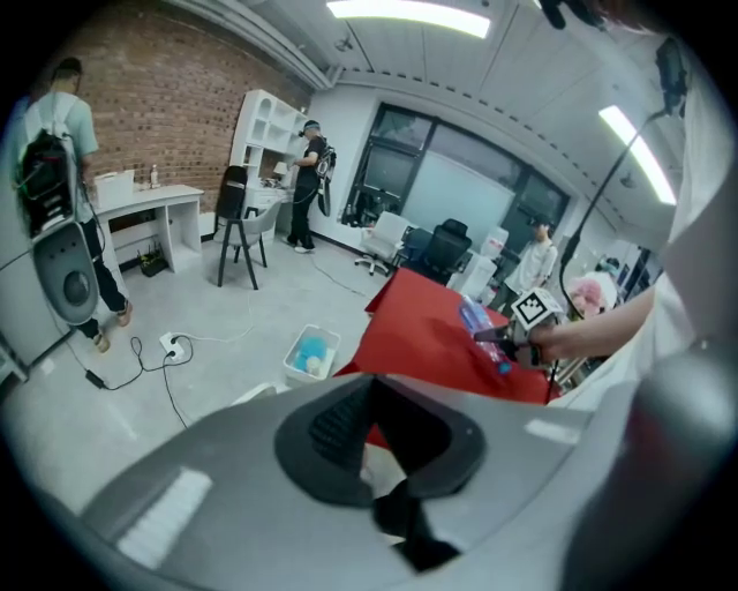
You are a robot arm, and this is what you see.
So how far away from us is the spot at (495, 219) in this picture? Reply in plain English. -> The spot at (495, 219) sits about 2.47 meters away.
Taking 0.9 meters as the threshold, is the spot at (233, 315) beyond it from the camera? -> yes
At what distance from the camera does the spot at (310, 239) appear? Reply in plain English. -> Its depth is about 2.36 meters.
